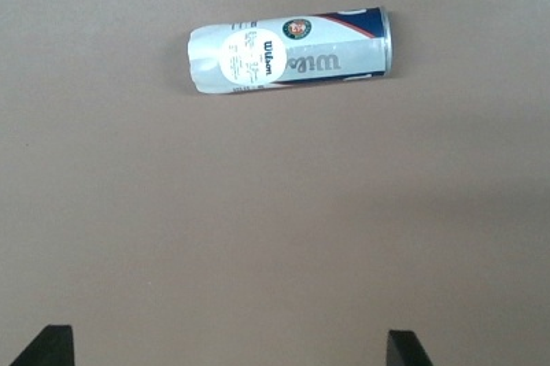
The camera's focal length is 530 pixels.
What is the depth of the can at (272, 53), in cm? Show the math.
True size ≈ 21.0 cm
Edge pixels: (189, 63), (389, 40)
Apparent size = √((389 - 189)² + (63 - 40)²) = 201 px
Distance from the camera = focal length · true size / apparent size = 530 · 21.0 / 201 = 55.4 cm
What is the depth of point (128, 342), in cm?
71.5
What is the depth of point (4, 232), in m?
0.694
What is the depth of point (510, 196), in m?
0.639
